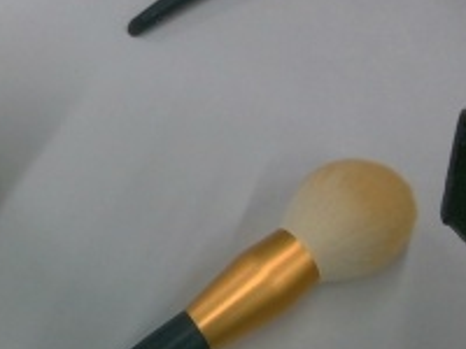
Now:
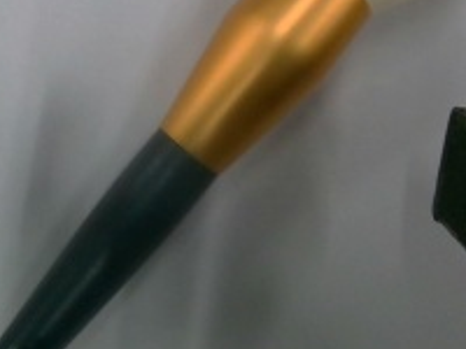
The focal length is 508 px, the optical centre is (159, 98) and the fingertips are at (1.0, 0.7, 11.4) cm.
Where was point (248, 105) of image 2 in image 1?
[239, 310]
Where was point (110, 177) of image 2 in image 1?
[141, 337]
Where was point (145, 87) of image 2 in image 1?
[179, 291]
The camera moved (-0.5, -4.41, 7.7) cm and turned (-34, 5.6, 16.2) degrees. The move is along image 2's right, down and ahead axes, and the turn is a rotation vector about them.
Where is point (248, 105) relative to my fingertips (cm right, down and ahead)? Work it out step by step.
In image 1: (239, 310)
Lens distortion: small
With the camera's turn undone = (239, 310) rotated by (34, -5.6, -16.2) degrees = (196, -23)
Disparity in y = -23 − 105 = -128 px
Pixels from centre = -23 − 98 = -121 px
Depth = (focal length × move down − pixels from centre × move ahead) / disparity = (508 × (-4.41) − (-121) × 7.7) / (-128) = (-2240.28 − (-931.7)) / (-128) = -1308.58 / (-128) = 10.2 cm
Right of the camera = (x − centre x) × depth / focal length = (248 − 159) × 10.2 / 508 = 1.8 cm
Down from the camera = (y − centre y) × depth / focal length = (105 − 98) × 10.2 / 508 = 0.1 cm
From the fingertips = (right, down, depth) − fingertips = (1.8, 0.1, 10.2) − (1.0, 0.7, 11.4) = (0.8, -0.6, -1.2) cm
Between the fingers? yes
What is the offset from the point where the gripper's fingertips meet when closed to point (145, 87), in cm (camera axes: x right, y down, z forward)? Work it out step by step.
In image 1: (179, 291)
Lens distortion: small
With the camera's turn undone = (179, 291) rotated by (34, -5.6, -16.2) degrees = (137, -23)
Disparity in y = -23 − 87 = -110 px
Pixels from centre = -23 − 98 = -121 px
Depth = (focal length × move down − pixels from centre × move ahead) / disparity = (508 × (-4.41) − (-121) × 7.7) / (-110) = (-2240.28 − (-931.7)) / (-110) = -1308.58 / (-110) = 11.9 cm
Right of the camera = (x − centre x) × depth / focal length = (145 − 159) × 11.9 / 508 = -0.3 cm
Down from the camera = (y − centre y) × depth / focal length = (87 − 98) × 11.9 / 508 = -0.3 cm
From the fingertips = (right, down, depth) − fingertips = (-0.3, -0.3, 11.9) − (1.0, 0.7, 11.4) = (-1.3, -1.0, 0.5) cm
Between the fingers? maybe
